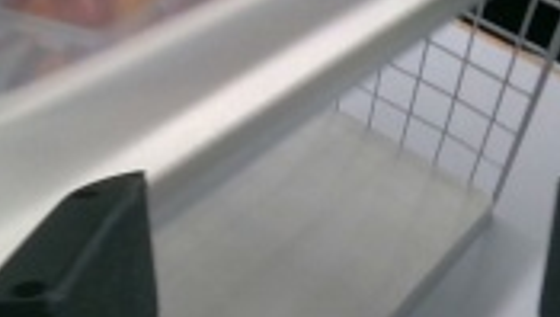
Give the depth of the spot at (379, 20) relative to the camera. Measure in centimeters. 19.2 centimeters
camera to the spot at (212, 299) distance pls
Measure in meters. 0.347 meters
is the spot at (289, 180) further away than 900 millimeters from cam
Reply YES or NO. NO
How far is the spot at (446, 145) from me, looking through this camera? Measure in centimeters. 46.9 centimeters
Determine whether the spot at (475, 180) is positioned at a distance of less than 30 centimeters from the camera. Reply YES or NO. NO
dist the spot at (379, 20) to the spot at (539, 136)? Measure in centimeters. 33.1 centimeters
